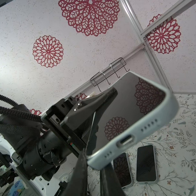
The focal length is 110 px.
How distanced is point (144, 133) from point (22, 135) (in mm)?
205

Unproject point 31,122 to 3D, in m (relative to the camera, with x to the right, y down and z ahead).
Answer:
(-0.122, 0.043, 0.197)

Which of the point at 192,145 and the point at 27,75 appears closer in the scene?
the point at 192,145

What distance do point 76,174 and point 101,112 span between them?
0.267 ft

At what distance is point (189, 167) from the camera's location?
1.153 ft

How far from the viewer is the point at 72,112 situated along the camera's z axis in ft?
0.524

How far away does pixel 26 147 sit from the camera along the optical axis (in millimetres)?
200

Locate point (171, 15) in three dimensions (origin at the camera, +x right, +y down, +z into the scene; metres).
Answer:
(0.337, -0.356, 0.504)

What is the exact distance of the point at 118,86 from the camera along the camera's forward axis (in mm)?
170

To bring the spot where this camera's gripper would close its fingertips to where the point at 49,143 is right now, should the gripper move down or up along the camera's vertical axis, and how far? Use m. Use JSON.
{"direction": "down", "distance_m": 0.019}

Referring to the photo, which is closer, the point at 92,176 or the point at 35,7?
the point at 92,176

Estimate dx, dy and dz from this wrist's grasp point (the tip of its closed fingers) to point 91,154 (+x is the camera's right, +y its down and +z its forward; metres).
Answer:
(-0.001, -0.011, -0.017)

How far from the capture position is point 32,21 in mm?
588

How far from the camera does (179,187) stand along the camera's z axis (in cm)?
32.5

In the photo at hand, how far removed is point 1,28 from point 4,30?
0.051ft

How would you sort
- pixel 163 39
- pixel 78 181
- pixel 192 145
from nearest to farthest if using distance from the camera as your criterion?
pixel 78 181
pixel 192 145
pixel 163 39

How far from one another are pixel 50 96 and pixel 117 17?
62.9 centimetres

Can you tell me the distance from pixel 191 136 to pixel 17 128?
1.818 feet

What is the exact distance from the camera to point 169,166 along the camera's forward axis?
0.383m

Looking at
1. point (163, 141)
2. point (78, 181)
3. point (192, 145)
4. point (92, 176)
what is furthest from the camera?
point (92, 176)

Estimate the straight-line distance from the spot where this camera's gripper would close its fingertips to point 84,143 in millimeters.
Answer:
63

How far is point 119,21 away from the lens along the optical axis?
0.702 metres

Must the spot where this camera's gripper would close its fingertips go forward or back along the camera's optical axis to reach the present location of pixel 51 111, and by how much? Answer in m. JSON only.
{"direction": "forward", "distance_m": 0.071}

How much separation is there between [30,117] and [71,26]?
2.059ft

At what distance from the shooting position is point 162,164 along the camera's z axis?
40.3 cm

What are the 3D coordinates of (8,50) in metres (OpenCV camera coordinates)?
(-0.485, -0.241, 0.570)
